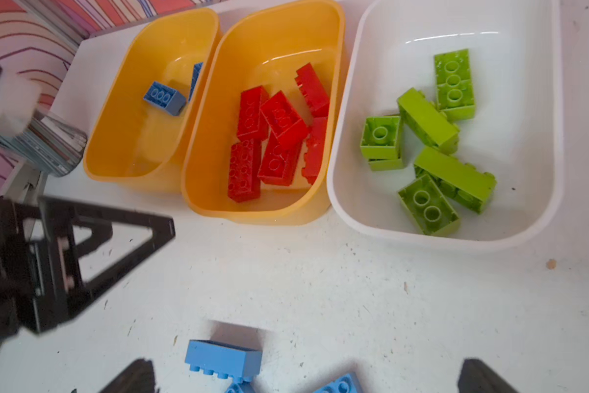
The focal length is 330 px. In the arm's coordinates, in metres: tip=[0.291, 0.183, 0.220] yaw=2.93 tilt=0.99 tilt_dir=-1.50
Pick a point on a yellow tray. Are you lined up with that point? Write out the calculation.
Yellow tray: at (293, 34)
Going straight down, the gripper lands at: (399, 368)
Gap right in the picture ≈ -0.077 m
Gap up in the picture ≈ 0.350 m
Picture right, in the arm's axes = (cos(yaw), sin(yaw)) = (cos(2.93), sin(2.93)) = (-0.978, 0.210)
Picture up, in the arm's axes = (-sin(yaw), cos(yaw)) = (-0.210, -0.978)
Move = gap right × picture right + gap up × picture up = -0.077 × (-0.978, 0.210) + 0.350 × (-0.210, -0.978) = (0.002, -0.358) m
Target = tip + move = (0.291, 0.183) + (0.002, -0.358) = (0.293, -0.175) m
Length of the move = √(0.002² + (-0.358)²) = 0.358 m
Lined up (within 0.02 m)? 0.358 ≥ 0.02, so no
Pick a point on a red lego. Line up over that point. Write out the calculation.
Red lego: at (287, 124)
Going straight down, the gripper lands at: (399, 368)
Gap right in the picture ≈ -0.075 m
Gap up in the picture ≈ 0.208 m
Picture right, in the arm's axes = (cos(yaw), sin(yaw)) = (cos(2.93), sin(2.93)) = (-0.978, 0.210)
Picture up, in the arm's axes = (-sin(yaw), cos(yaw)) = (-0.210, -0.978)
Move = gap right × picture right + gap up × picture up = -0.075 × (-0.978, 0.210) + 0.208 × (-0.210, -0.978) = (0.030, -0.219) m
Target = tip + move = (0.291, 0.183) + (0.030, -0.219) = (0.321, -0.036) m
Length of the move = √(0.030² + (-0.219)²) = 0.221 m
Lined up before moving (within 0.02 m)? 0.221 ≥ 0.02, so no
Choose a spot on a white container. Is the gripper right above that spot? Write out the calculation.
White container: at (489, 12)
Going straight down, the gripper lands at: (399, 368)
Gap right in the picture ≈ 0.132 m
Gap up in the picture ≈ 0.292 m
Picture right, in the arm's axes = (cos(yaw), sin(yaw)) = (cos(2.93), sin(2.93)) = (-0.978, 0.210)
Picture up, in the arm's axes = (-sin(yaw), cos(yaw)) = (-0.210, -0.978)
Move = gap right × picture right + gap up × picture up = 0.132 × (-0.978, 0.210) + 0.292 × (-0.210, -0.978) = (-0.190, -0.258) m
Target = tip + move = (0.291, 0.183) + (-0.190, -0.258) = (0.101, -0.075) m
Length of the move = √((-0.190)² + (-0.258)²) = 0.320 m
Lined up (within 0.02 m)? 0.320 ≥ 0.02, so no
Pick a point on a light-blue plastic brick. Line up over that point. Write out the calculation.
Light-blue plastic brick: at (211, 357)
Going straight down, the gripper lands at: (399, 368)
Gap right in the picture ≈ -0.161 m
Gap up in the picture ≈ 0.010 m
Picture right, in the arm's axes = (cos(yaw), sin(yaw)) = (cos(2.93), sin(2.93)) = (-0.978, 0.210)
Picture up, in the arm's axes = (-sin(yaw), cos(yaw)) = (-0.210, -0.978)
Move = gap right × picture right + gap up × picture up = -0.161 × (-0.978, 0.210) + 0.010 × (-0.210, -0.978) = (0.155, -0.044) m
Target = tip + move = (0.291, 0.183) + (0.155, -0.044) = (0.446, 0.139) m
Length of the move = √(0.155² + (-0.044)²) = 0.161 m
Lined up before moving (within 0.02 m)? 0.161 ≥ 0.02, so no
